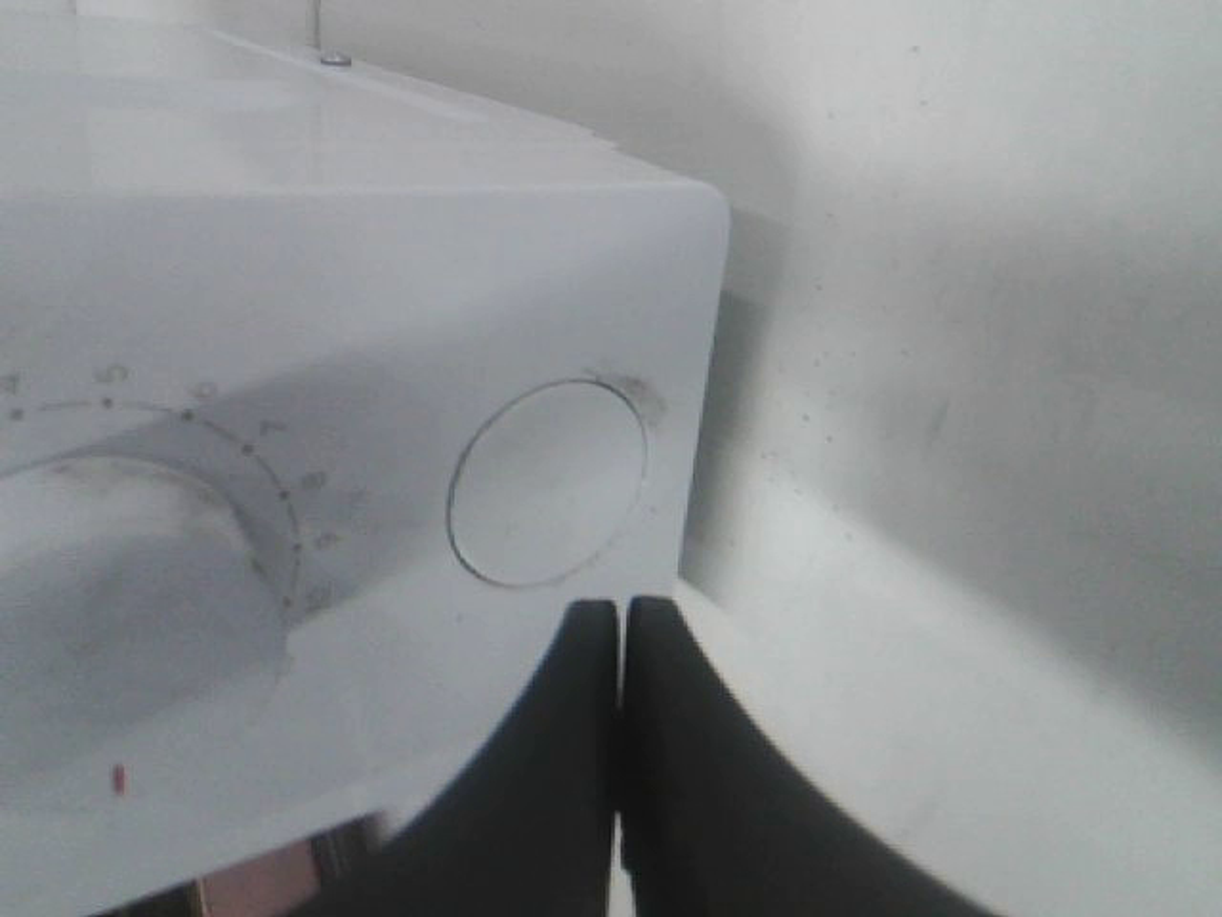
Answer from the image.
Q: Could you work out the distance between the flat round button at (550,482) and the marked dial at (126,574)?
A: 62 mm
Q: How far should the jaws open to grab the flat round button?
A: 35 mm
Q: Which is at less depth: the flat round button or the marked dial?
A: The marked dial
